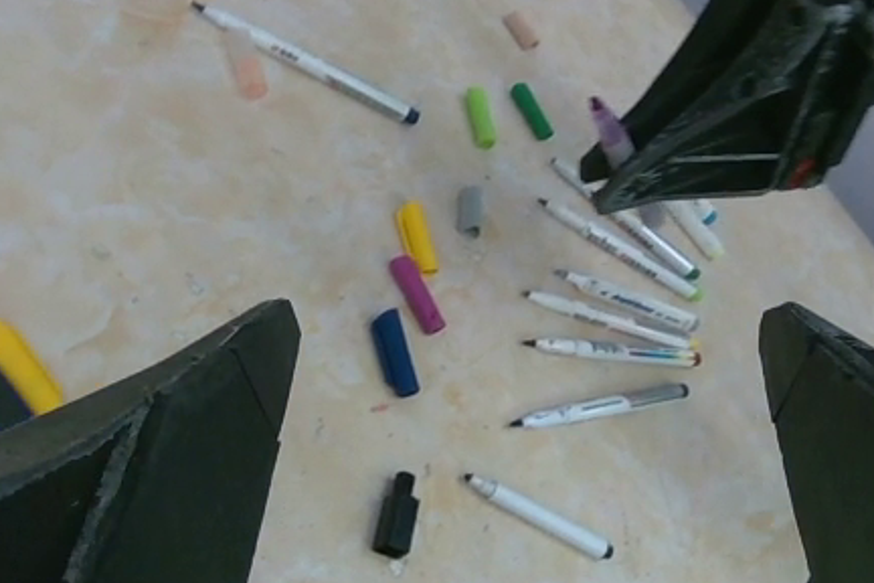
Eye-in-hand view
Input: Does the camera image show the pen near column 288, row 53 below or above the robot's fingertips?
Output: above
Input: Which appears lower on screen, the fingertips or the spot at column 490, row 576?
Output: the spot at column 490, row 576
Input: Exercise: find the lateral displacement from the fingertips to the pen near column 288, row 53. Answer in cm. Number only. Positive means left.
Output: 13.4
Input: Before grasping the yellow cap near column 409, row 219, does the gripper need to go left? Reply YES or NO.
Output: YES
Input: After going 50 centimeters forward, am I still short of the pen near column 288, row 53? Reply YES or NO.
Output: NO
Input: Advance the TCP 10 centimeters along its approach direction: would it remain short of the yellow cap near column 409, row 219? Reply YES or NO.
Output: YES
